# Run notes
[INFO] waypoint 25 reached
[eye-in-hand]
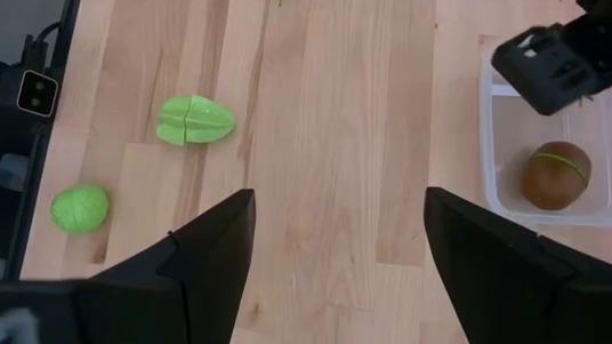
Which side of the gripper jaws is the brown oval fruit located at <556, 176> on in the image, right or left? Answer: right
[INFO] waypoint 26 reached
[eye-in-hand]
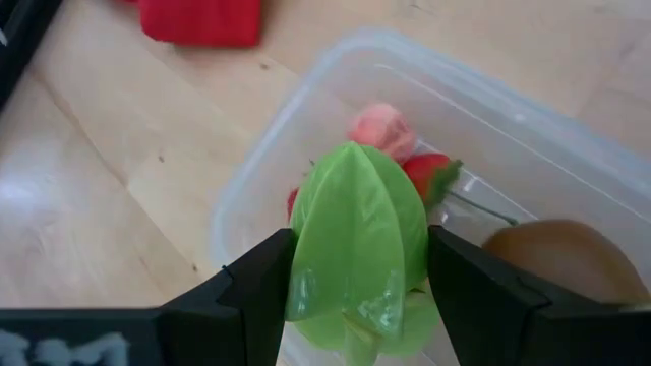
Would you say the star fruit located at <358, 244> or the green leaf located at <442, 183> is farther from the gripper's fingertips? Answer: green leaf
